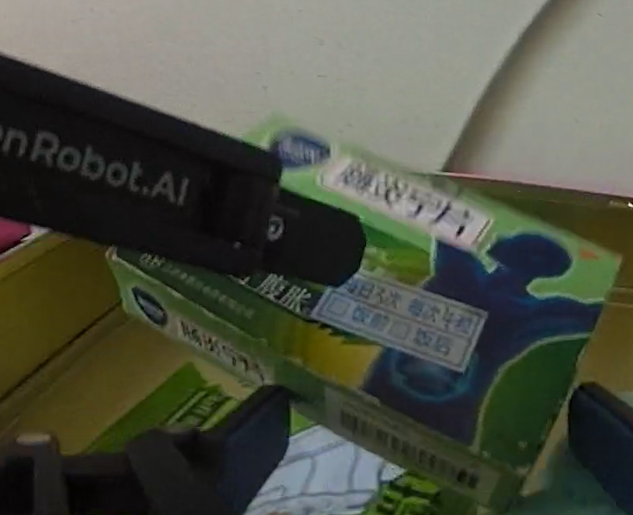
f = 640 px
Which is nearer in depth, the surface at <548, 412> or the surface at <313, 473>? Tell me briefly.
The closer one is the surface at <548, 412>.

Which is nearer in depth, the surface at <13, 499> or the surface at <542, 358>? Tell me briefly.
The closer one is the surface at <13, 499>.

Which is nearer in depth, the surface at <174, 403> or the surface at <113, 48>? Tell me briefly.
The closer one is the surface at <174, 403>.

